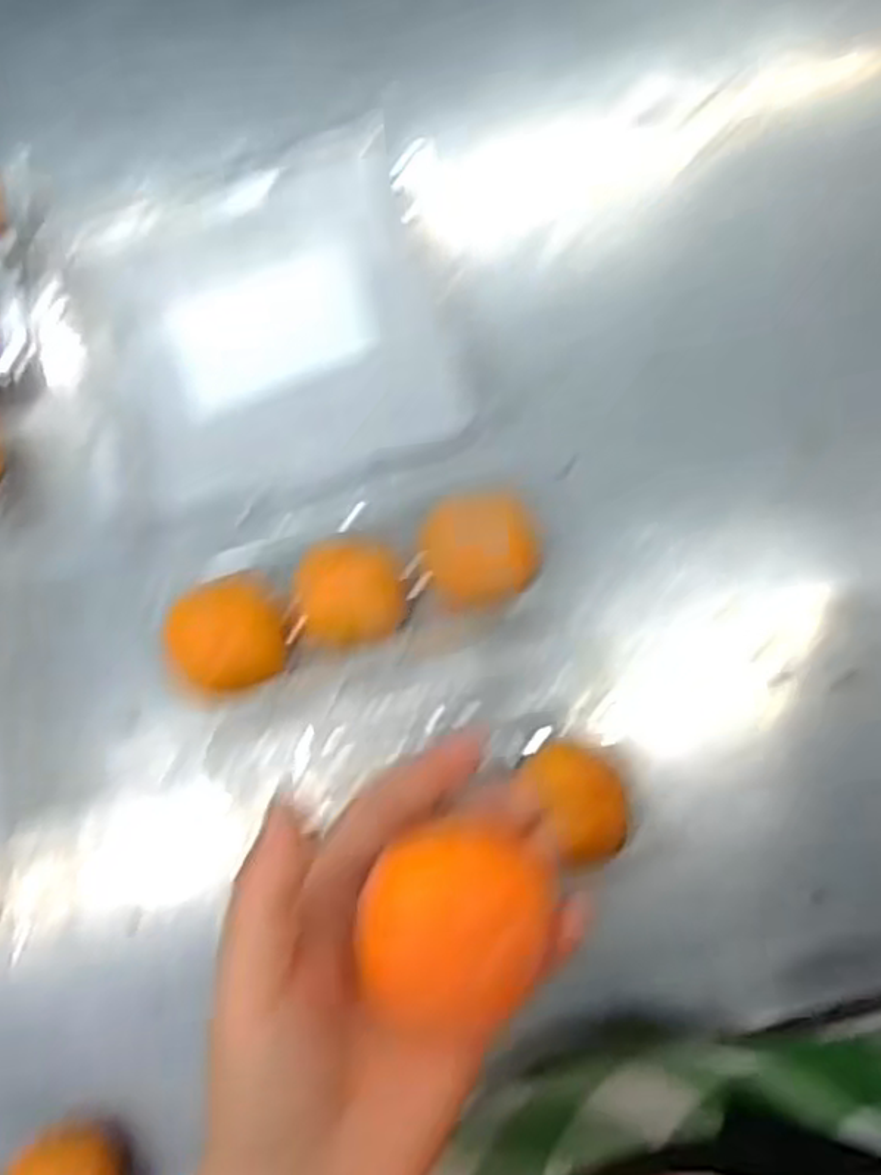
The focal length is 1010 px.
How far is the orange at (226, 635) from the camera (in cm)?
48.7
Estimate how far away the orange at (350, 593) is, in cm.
48.4
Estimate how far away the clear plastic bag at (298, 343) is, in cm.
51.9
